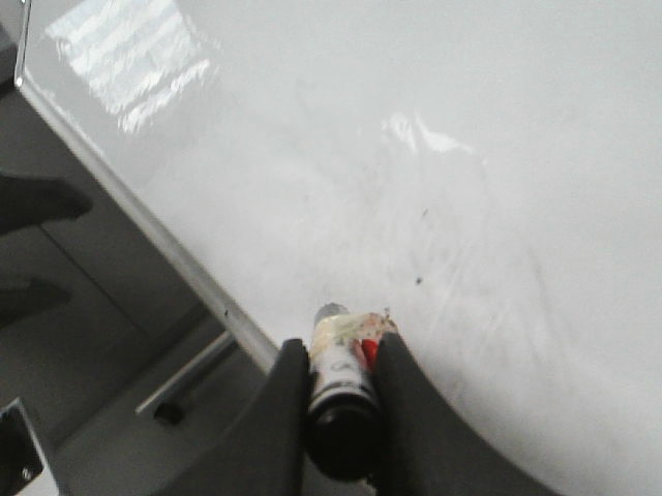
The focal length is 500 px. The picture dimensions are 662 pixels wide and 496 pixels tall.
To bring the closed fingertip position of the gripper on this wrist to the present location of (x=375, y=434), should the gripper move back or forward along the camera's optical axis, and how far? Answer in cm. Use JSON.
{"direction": "back", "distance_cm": 4.1}

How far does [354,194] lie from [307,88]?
3.05 inches

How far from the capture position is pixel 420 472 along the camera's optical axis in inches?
2.50

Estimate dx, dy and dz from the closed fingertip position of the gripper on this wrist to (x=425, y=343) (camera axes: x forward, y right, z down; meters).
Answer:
(0.137, 0.045, 0.021)

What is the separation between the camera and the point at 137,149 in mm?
477

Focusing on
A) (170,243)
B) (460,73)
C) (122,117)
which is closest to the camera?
(460,73)

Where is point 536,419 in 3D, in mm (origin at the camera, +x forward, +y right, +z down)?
(219, 86, 78)

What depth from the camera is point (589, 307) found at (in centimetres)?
20.4

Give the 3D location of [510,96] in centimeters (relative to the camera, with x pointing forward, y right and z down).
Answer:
(22.3, 7.7, -6.2)

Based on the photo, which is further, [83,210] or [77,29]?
[77,29]

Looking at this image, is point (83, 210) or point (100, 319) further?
point (100, 319)

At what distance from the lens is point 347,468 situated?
0.082 m

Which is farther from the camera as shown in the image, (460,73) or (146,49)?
(146,49)

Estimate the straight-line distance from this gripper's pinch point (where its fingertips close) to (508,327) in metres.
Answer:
0.133

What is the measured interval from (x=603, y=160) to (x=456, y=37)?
0.090 meters

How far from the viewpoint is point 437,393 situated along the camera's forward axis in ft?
0.279

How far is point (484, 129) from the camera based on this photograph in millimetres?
231

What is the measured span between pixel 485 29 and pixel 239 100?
18.9 centimetres

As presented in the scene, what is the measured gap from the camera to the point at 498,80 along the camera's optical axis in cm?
22.7

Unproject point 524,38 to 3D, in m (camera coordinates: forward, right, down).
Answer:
(0.219, 0.081, -0.085)

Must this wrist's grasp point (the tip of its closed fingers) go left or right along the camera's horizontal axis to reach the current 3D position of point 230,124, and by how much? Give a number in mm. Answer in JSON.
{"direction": "left", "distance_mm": 77}

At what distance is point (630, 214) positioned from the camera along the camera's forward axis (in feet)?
0.635

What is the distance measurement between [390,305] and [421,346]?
2.7 cm

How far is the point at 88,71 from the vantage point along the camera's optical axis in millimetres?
552

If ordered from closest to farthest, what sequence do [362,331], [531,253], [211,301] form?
1. [362,331]
2. [531,253]
3. [211,301]

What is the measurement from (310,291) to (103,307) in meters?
1.065

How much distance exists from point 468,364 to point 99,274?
3.530 ft
